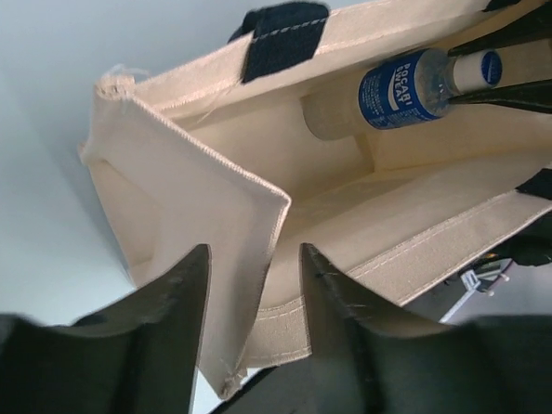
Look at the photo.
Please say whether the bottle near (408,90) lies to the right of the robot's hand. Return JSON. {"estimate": true}
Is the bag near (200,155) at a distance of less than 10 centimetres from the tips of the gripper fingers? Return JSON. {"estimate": true}
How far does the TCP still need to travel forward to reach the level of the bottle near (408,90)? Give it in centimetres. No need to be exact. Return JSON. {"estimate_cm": 20}
